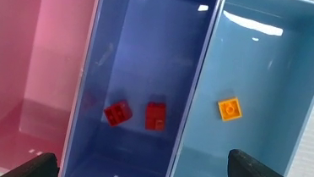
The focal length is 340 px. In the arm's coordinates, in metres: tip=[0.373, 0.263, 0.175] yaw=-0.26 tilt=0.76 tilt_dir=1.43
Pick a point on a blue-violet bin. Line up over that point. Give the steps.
Blue-violet bin: at (152, 20)
Where the gripper would land: (165, 120)
Error right in the image ≈ -0.011 m
Error up in the image ≈ 0.082 m
Image right, in the arm's axes = (cos(yaw), sin(yaw)) = (cos(-0.26), sin(-0.26)) = (0.966, -0.257)
Image up, in the arm's axes = (-sin(yaw), cos(yaw)) = (0.257, 0.966)
Move = error right × image right + error up × image up = -0.011 × (0.966, -0.257) + 0.082 × (0.257, 0.966) = (0.010, 0.082) m
Target = tip + move = (0.373, 0.263) + (0.010, 0.082) = (0.383, 0.345) m
Distance to move = √(0.010² + 0.082²) = 0.083 m
Lined up before moving (within 0.02 m)? 0.083 ≥ 0.02, so no
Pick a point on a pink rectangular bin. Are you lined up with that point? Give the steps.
Pink rectangular bin: at (29, 53)
Where the gripper would land: (165, 120)
Error right in the image ≈ -0.120 m
Error up in the image ≈ 0.057 m
Image right, in the arm's axes = (cos(yaw), sin(yaw)) = (cos(-0.26), sin(-0.26)) = (0.966, -0.257)
Image up, in the arm's axes = (-sin(yaw), cos(yaw)) = (0.257, 0.966)
Move = error right × image right + error up × image up = -0.120 × (0.966, -0.257) + 0.057 × (0.257, 0.966) = (-0.101, 0.086) m
Target = tip + move = (0.373, 0.263) + (-0.101, 0.086) = (0.272, 0.349) m
Distance to move = √((-0.101)² + 0.086²) = 0.133 m
Lined up (within 0.02 m)? 0.133 ≥ 0.02, so no
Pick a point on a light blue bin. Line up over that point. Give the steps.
Light blue bin: at (279, 53)
Where the gripper would land: (165, 120)
Error right in the image ≈ 0.091 m
Error up in the image ≈ 0.052 m
Image right, in the arm's axes = (cos(yaw), sin(yaw)) = (cos(-0.26), sin(-0.26)) = (0.966, -0.257)
Image up, in the arm's axes = (-sin(yaw), cos(yaw)) = (0.257, 0.966)
Move = error right × image right + error up × image up = 0.091 × (0.966, -0.257) + 0.052 × (0.257, 0.966) = (0.101, 0.027) m
Target = tip + move = (0.373, 0.263) + (0.101, 0.027) = (0.474, 0.290) m
Distance to move = √(0.101² + 0.027²) = 0.105 m
Lined up before moving (within 0.02 m)? 0.105 ≥ 0.02, so no
